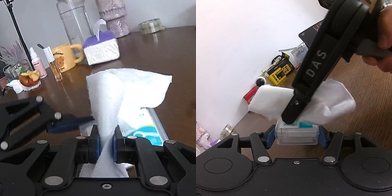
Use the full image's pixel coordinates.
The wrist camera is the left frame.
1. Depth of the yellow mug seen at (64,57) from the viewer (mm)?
Close to 562 mm.
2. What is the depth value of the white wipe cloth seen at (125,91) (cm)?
It's 14.1 cm away.
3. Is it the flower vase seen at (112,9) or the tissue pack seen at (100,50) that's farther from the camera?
The flower vase lies farther out.
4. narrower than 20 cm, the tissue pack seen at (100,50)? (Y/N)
Y.
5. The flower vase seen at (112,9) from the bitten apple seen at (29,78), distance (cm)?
Around 46.4 cm.
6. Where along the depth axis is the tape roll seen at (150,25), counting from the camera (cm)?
Approximately 68.2 cm.
